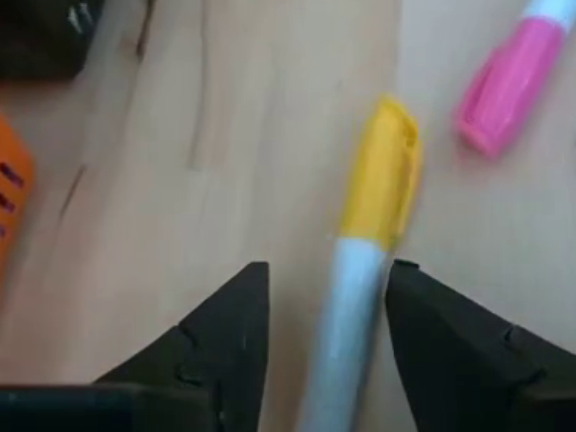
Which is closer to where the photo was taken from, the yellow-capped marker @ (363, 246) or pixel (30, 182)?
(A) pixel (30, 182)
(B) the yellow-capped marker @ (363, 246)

(B) the yellow-capped marker @ (363, 246)

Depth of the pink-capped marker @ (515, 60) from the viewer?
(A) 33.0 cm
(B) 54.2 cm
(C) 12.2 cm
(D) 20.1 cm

(C) 12.2 cm

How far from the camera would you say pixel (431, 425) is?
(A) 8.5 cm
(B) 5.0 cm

(A) 8.5 cm

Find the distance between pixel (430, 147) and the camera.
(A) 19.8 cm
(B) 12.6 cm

(B) 12.6 cm

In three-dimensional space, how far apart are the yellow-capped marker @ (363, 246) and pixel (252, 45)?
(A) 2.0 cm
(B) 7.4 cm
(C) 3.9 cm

(B) 7.4 cm

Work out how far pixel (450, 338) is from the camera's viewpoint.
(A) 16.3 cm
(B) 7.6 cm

(B) 7.6 cm

